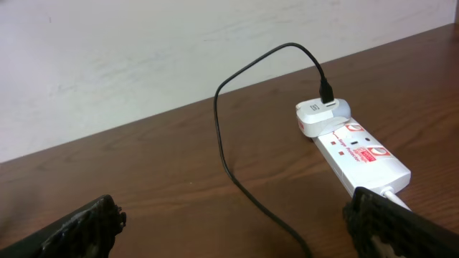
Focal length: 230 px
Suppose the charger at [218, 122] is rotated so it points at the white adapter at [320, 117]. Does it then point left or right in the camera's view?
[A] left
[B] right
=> [B]
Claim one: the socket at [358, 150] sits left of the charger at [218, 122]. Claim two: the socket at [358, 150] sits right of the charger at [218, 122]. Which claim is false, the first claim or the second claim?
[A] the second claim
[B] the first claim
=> [B]
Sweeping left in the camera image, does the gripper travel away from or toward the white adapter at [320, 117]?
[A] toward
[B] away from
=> [B]
